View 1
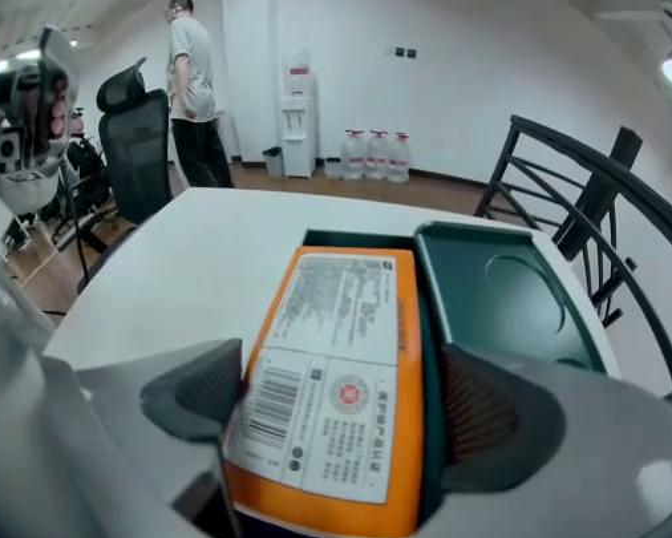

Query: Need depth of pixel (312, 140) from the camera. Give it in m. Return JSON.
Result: {"result_m": 2.07}
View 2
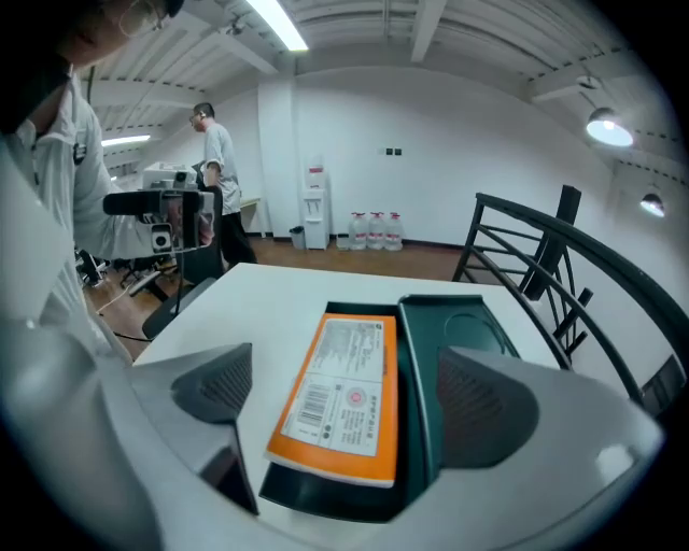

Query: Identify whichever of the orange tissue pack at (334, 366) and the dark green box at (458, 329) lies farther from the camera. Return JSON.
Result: {"result": "dark green box"}
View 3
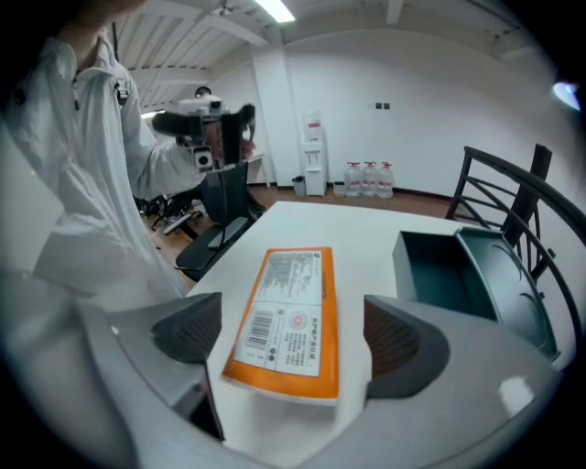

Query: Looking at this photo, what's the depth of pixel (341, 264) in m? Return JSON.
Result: {"result_m": 0.24}
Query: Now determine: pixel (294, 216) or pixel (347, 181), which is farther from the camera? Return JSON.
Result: {"result": "pixel (347, 181)"}
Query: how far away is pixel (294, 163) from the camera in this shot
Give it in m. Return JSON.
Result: {"result_m": 2.52}
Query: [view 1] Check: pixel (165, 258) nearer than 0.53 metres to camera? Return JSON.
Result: {"result": true}
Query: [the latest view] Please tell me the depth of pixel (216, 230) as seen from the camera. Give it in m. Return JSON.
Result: {"result_m": 1.04}
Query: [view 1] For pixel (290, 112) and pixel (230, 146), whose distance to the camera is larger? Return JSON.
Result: {"result": "pixel (230, 146)"}
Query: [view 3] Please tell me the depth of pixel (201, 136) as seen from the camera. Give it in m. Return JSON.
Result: {"result_m": 0.19}
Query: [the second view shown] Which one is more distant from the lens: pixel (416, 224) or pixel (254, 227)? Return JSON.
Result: {"result": "pixel (254, 227)"}
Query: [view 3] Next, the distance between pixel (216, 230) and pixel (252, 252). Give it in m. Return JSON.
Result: {"result_m": 0.91}
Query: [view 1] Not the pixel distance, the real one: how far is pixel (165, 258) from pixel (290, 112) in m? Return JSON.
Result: {"result_m": 2.15}
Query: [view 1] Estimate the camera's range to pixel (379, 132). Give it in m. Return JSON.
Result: {"result_m": 1.99}
